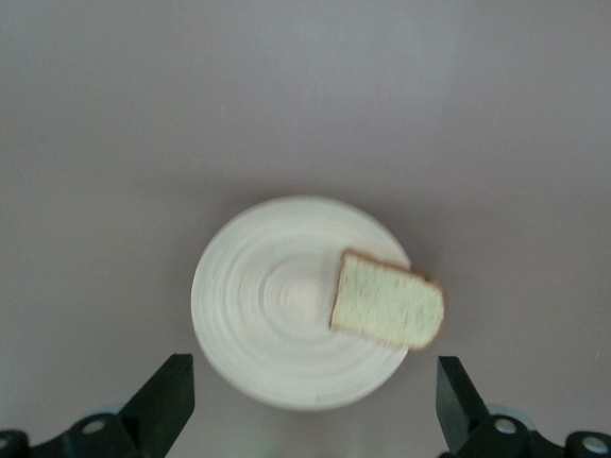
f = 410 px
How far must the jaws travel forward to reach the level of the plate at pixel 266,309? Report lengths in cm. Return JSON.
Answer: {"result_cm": 39.8}
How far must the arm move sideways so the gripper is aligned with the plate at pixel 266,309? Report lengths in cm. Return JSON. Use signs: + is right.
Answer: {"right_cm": -9.8}
